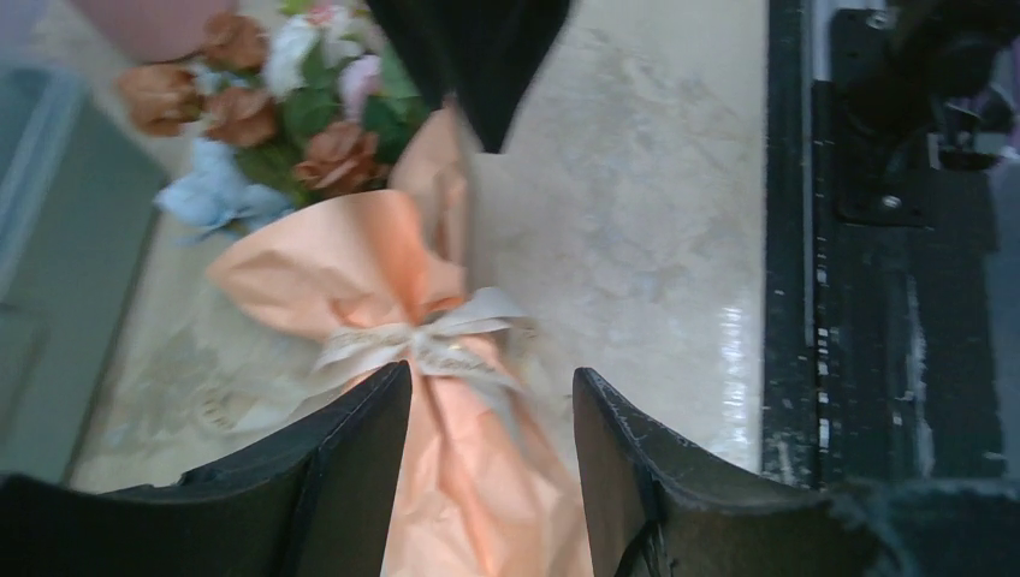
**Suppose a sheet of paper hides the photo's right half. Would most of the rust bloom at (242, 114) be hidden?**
No.

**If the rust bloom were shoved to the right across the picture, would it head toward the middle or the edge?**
The middle.

